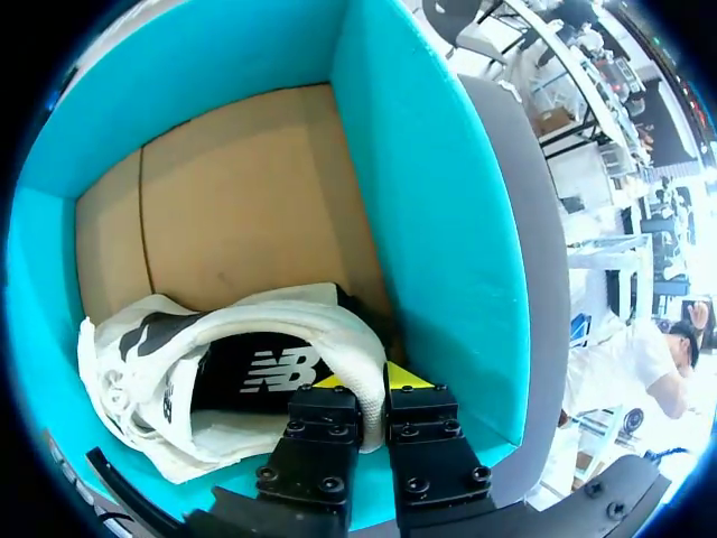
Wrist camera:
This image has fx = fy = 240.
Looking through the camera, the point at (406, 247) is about 145 millimetres away.
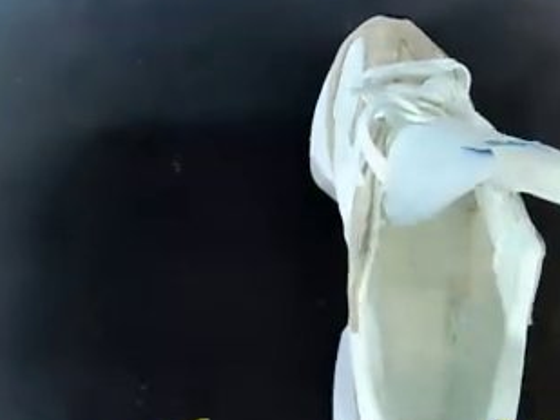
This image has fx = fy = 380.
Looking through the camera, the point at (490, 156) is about 90 millimetres away.
